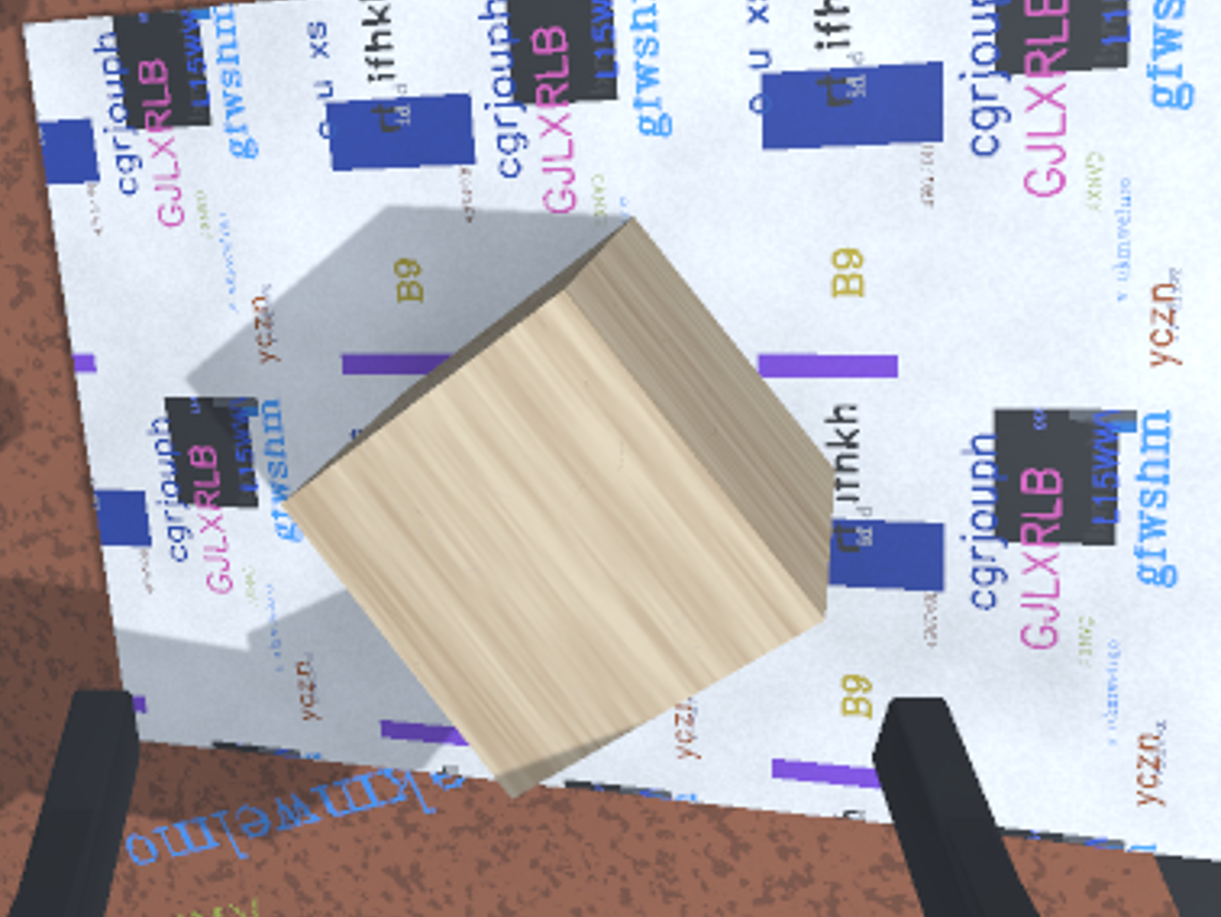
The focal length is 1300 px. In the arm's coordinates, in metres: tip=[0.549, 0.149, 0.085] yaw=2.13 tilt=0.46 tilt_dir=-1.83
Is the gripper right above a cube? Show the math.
Cube: pixel (579, 515)
Spot straight below the gripper: (551, 633)
Error right in the image ≈ 0.002 m
Error up in the image ≈ 0.015 m
Image right, in the arm's axes = (cos(yaw), sin(yaw)) = (cos(2.13), sin(2.13)) = (-0.531, 0.848)
Image up, in the arm's axes = (-sin(yaw), cos(yaw)) = (-0.848, -0.531)
Move = error right × image right + error up × image up = 0.002 × (-0.531, 0.848) + 0.015 × (-0.848, -0.531) = (-0.014, -0.006) m
Target = tip + move = (0.549, 0.149) + (-0.014, -0.006) = (0.535, 0.143) m
Length of the move = √((-0.014)² + (-0.006)²) = 0.015 m
Lined up (within 0.02 m)? 0.015 < 0.02, so yes
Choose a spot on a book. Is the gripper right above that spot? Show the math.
Book: pixel (899, 250)
Spot straight below the gripper: (551, 633)
Error right in the image ≈ 0.036 m
Error up in the image ≈ 0.040 m
Image right, in the arm's axes = (cos(yaw), sin(yaw)) = (cos(2.13), sin(2.13)) = (-0.531, 0.848)
Image up, in the arm's axes = (-sin(yaw), cos(yaw)) = (-0.848, -0.531)
Move = error right × image right + error up × image up = 0.036 × (-0.531, 0.848) + 0.040 × (-0.848, -0.531) = (-0.053, 0.009) m
Target = tip + move = (0.549, 0.149) + (-0.053, 0.009) = (0.496, 0.158) m
Length of the move = √((-0.053)² + 0.009²) = 0.054 m
Lined up (within 0.02 m)? 0.054 ≥ 0.02, so no
